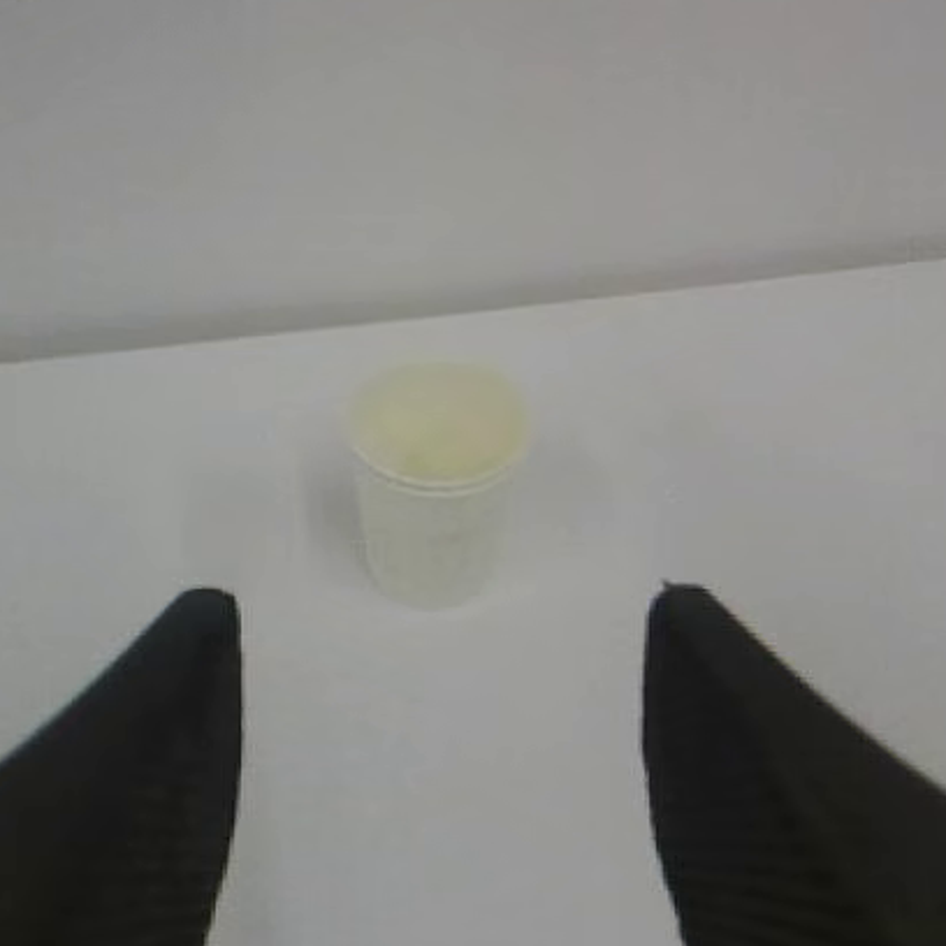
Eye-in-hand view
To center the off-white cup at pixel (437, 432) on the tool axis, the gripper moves 0.1 cm to the right and 12.1 cm down.
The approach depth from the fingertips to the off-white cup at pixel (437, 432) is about 33.3 cm.
